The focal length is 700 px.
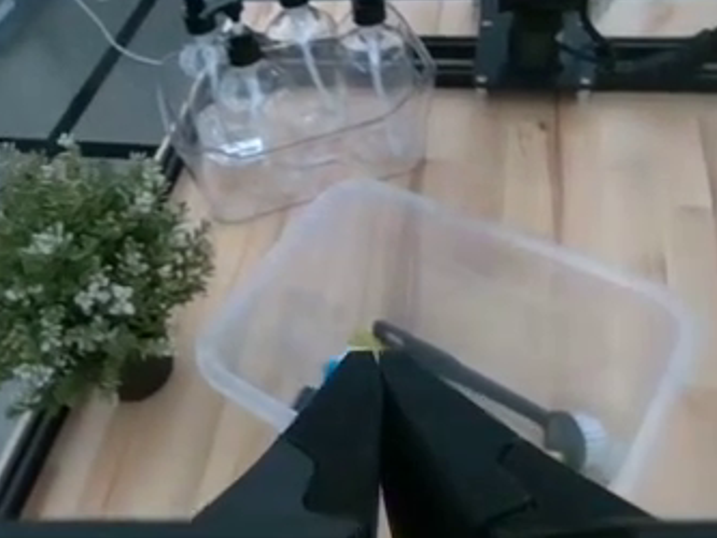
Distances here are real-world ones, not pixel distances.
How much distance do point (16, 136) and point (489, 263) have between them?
85.45 inches

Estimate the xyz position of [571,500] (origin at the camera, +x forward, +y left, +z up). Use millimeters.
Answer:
(63, -19, -21)

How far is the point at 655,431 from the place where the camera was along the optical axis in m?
0.367

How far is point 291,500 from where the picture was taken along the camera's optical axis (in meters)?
0.062

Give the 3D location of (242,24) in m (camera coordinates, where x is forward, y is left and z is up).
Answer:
(0.582, 0.099, 0.206)

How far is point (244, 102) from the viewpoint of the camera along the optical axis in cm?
62.5

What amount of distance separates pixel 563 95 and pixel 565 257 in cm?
38.6

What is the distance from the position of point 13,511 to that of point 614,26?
79.7 cm

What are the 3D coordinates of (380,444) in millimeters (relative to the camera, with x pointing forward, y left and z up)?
(77, -2, -19)

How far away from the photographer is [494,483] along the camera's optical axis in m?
0.066

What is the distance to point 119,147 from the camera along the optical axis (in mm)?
2149

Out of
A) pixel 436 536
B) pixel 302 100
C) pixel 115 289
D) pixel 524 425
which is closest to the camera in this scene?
pixel 436 536

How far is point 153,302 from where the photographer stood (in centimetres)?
46.8

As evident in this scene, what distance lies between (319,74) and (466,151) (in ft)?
0.582

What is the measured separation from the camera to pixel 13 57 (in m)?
2.556

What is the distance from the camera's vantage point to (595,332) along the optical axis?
57.9 cm

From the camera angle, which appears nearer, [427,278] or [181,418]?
[181,418]

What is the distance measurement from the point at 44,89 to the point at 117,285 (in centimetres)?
228.5

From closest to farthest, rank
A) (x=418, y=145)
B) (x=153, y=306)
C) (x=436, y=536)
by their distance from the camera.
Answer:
(x=436, y=536)
(x=153, y=306)
(x=418, y=145)

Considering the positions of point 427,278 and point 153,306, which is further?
point 427,278

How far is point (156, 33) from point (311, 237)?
7.746 feet

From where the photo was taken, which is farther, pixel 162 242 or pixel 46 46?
pixel 46 46

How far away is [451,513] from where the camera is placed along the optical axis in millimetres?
68
